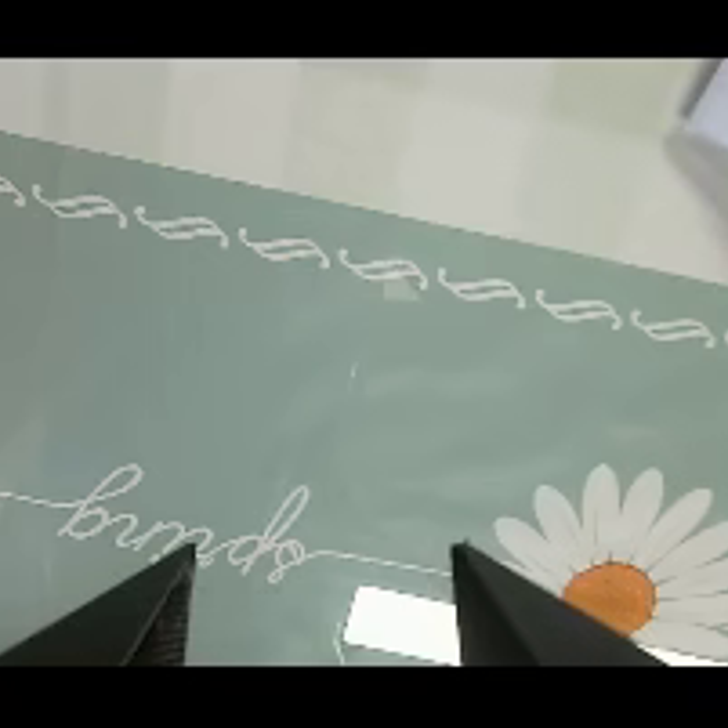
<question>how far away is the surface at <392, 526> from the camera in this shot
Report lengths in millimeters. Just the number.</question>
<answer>331</answer>
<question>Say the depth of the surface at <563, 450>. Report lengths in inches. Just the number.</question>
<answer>12.6</answer>
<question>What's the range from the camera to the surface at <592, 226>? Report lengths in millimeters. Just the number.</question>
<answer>298</answer>
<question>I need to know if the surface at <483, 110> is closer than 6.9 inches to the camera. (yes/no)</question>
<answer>No.</answer>
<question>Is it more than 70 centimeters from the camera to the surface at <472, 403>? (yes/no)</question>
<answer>No.</answer>
